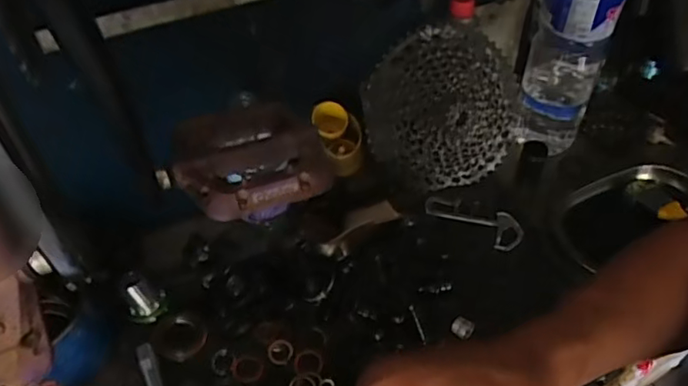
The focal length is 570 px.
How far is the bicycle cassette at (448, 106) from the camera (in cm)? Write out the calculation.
Edges: (439, 23), (439, 190)
Physical size ≈ 20.3 cm
Size in pixels = 190 − 23 = 167 px
Depth = focal length × physical size ÷ size in pixels = 570 × 20.3 ÷ 167 = 69.3 cm
